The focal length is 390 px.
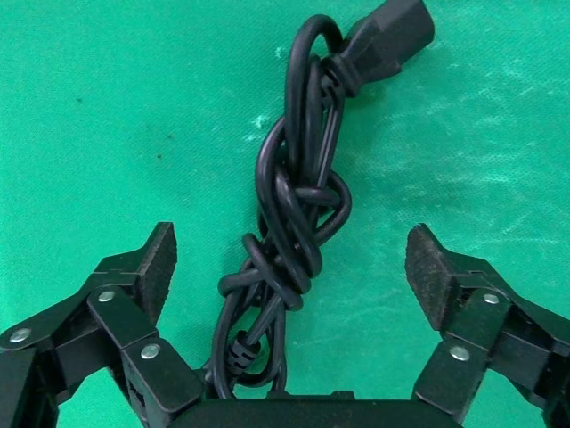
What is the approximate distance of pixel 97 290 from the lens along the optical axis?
0.111 metres

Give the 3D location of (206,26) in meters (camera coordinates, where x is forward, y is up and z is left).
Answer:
(0.175, 0.085, 0.036)

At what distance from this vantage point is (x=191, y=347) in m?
0.221

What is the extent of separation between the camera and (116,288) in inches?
4.37

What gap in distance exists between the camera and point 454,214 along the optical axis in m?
0.188

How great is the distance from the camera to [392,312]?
204 millimetres

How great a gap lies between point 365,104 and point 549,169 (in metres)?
0.088

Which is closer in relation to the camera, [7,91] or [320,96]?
[320,96]

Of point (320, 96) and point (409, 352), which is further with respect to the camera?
point (409, 352)

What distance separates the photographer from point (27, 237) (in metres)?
0.213

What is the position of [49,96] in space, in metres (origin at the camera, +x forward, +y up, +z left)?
(0.191, 0.059, 0.120)

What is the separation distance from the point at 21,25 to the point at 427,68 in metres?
0.193

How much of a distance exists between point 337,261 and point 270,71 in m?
0.098

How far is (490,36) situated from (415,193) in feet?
0.238

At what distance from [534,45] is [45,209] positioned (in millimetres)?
249

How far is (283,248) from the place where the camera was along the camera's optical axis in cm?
15.6

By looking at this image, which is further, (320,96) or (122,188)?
(122,188)

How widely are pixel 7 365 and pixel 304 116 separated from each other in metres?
0.119

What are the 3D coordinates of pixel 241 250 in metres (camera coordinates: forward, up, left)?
(0.202, -0.019, 0.023)

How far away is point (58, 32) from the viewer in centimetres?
18.2

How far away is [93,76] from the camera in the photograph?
0.186 metres
